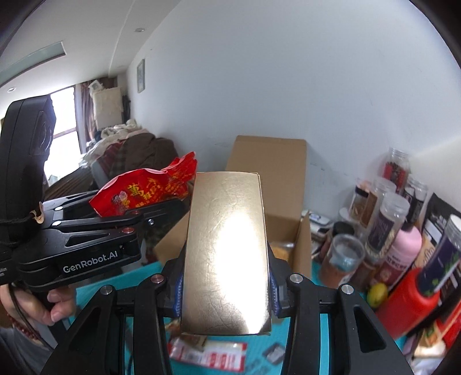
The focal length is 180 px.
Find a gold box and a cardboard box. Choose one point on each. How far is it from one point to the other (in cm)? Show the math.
Gold box: at (226, 267), depth ≈ 9.4 cm
Cardboard box: at (279, 160), depth ≈ 48.1 cm
Difference in the image plane ≈ 20.4 cm
Depth difference = 48.1 - 9.4 = 38.7 cm
Total distance = sqrt(difference in the image plane^2 + depth difference^2) = sqrt(20.4^2 + 38.7^2) = 43.7 cm
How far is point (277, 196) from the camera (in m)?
0.445
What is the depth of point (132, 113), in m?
2.125
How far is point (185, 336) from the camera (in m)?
0.215
